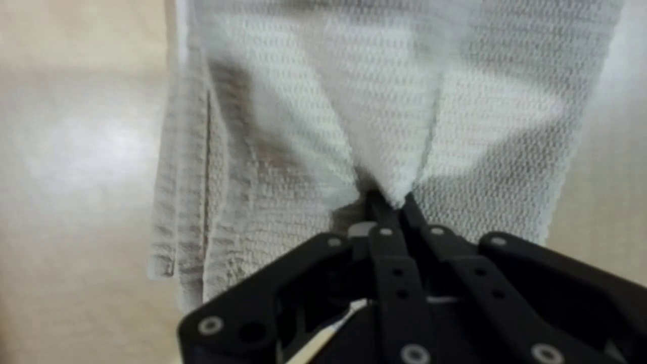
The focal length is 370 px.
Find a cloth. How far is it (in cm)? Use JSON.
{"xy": [378, 100], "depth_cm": 14.2}
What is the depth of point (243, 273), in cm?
16.7
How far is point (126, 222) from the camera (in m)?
0.175
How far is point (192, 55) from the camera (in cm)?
14.8
